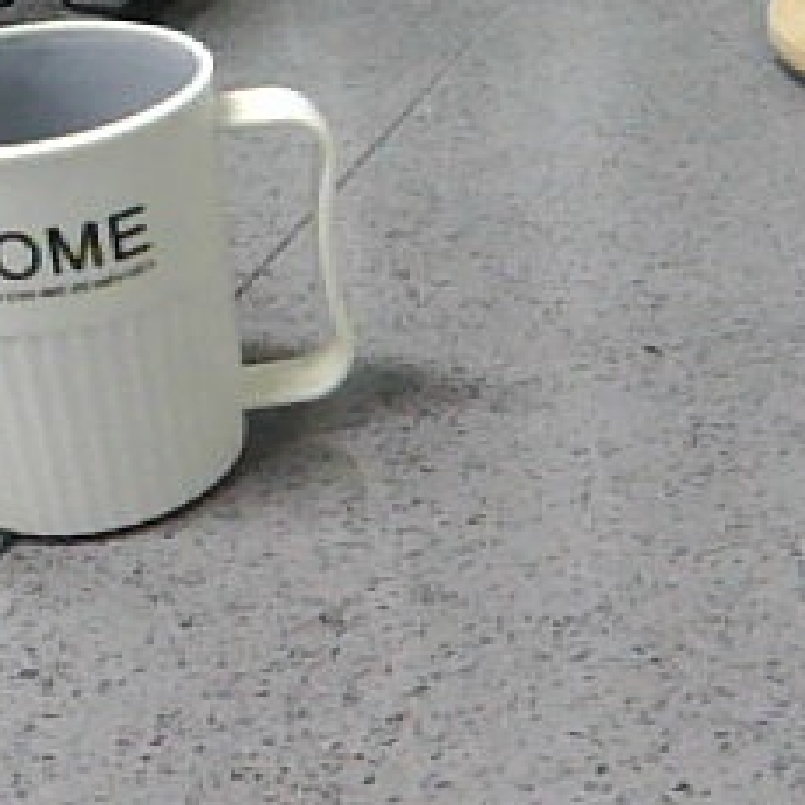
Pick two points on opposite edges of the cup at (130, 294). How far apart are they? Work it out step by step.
Actual size ≈ 11.6 cm
Opposite edges: (48, 23), (193, 502)
Apparent size = sqrt((193 - 48)^2 + (502 - 23)^2) = 500 px
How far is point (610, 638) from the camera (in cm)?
34.7
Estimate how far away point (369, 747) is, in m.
0.325
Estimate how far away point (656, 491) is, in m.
0.389
